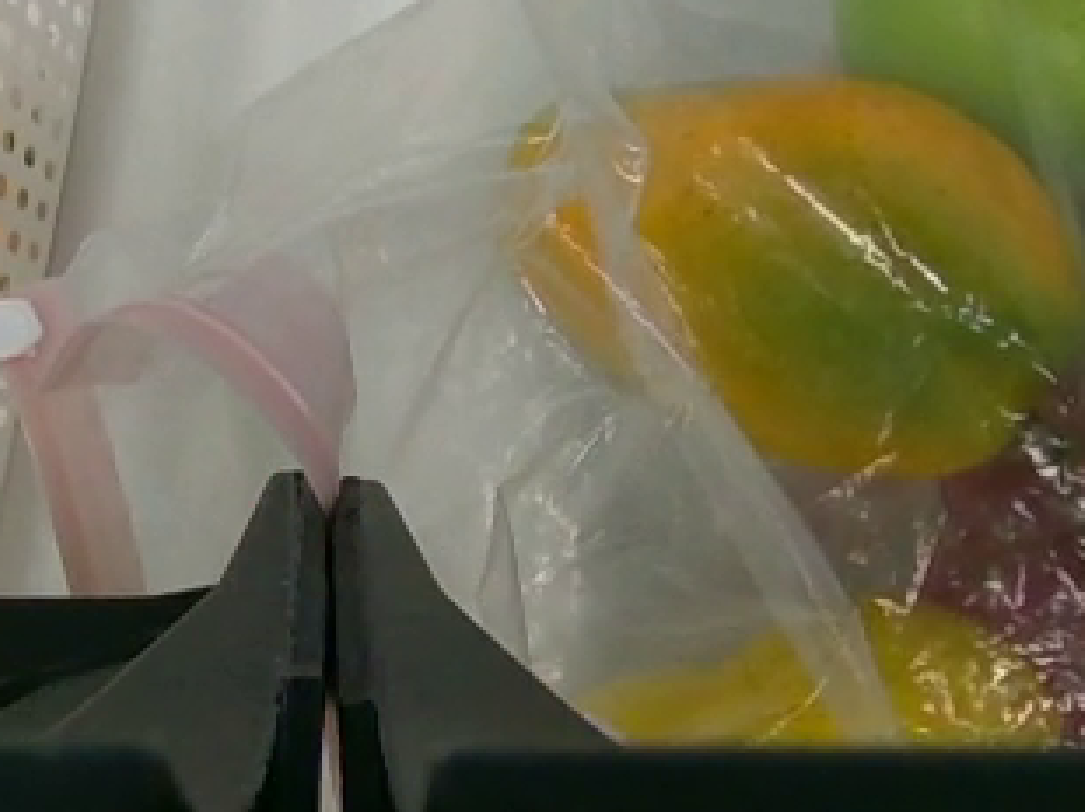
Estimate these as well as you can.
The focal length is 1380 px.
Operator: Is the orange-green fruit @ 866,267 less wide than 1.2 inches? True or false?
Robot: false
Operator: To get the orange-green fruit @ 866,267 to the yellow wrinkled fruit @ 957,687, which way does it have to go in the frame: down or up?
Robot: down
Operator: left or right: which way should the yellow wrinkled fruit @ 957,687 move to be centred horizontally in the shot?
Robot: left
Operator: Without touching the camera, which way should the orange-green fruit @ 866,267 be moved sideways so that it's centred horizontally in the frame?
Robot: left
